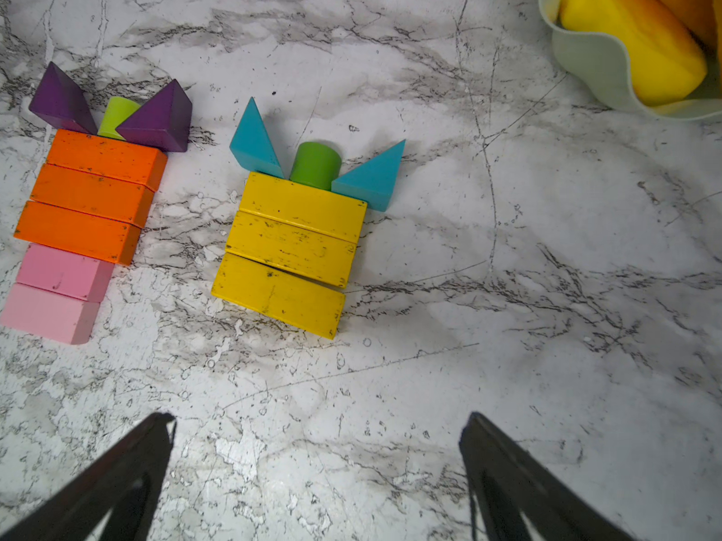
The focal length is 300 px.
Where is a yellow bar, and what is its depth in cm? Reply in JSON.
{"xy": [260, 288], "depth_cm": 21.0}
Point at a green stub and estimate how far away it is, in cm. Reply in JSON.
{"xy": [317, 160], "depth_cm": 22.4}
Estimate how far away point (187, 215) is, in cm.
24.2
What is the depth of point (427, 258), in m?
0.221
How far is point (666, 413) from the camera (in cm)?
19.2
